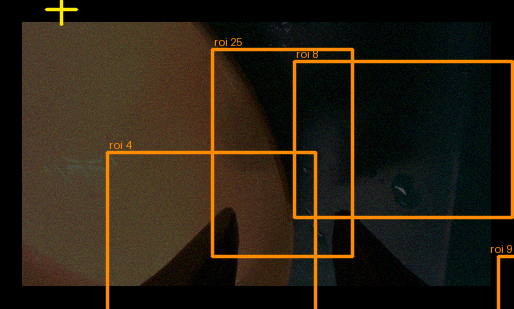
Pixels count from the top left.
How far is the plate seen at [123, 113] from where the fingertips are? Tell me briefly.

2.8 in.

